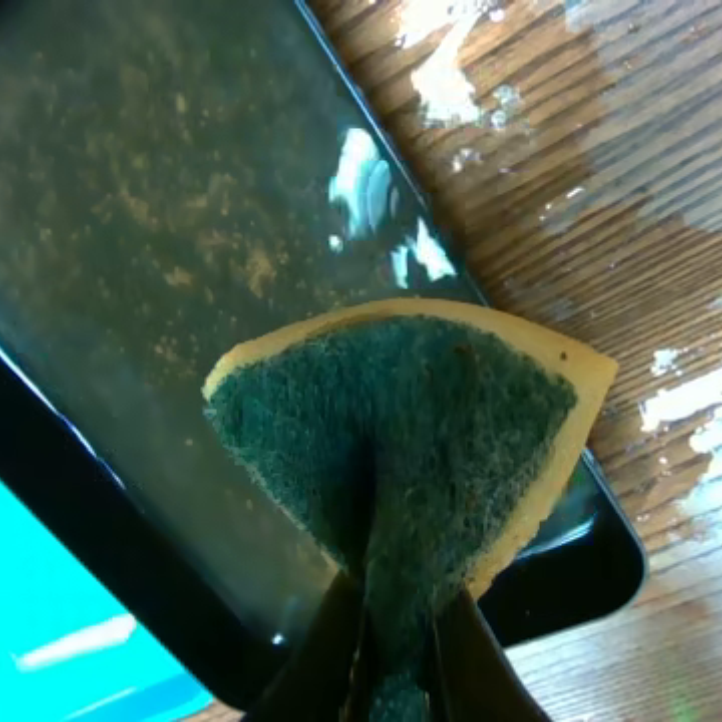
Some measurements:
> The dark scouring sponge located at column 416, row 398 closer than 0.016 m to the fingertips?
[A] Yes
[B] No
B
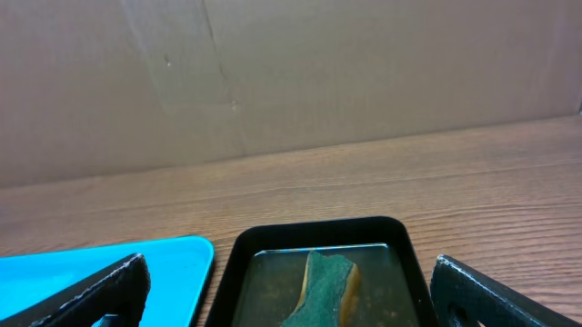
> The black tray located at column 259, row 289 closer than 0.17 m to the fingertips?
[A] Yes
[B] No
B
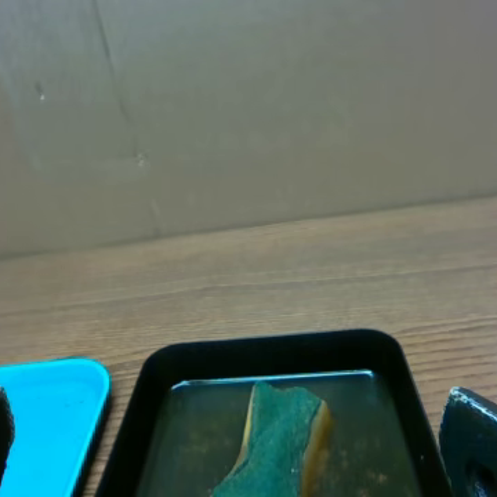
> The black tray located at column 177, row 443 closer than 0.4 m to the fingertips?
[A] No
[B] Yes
B
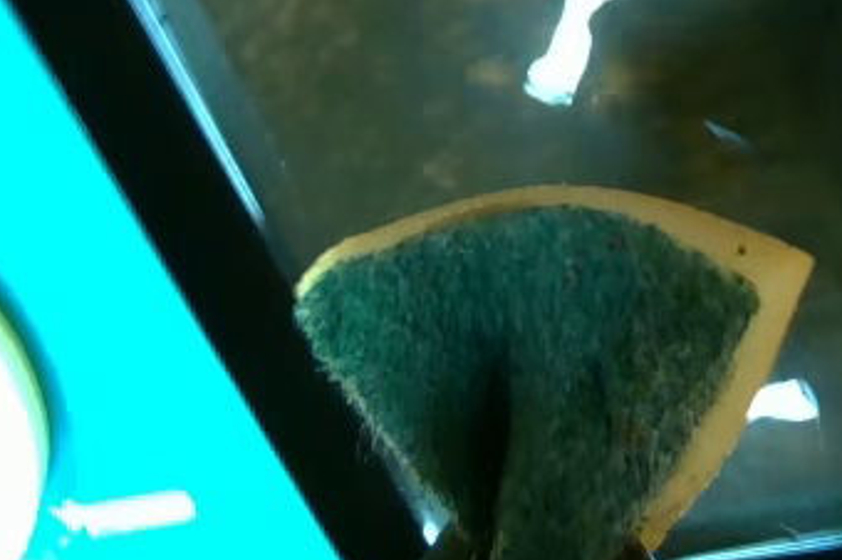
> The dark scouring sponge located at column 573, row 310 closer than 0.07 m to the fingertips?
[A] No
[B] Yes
B
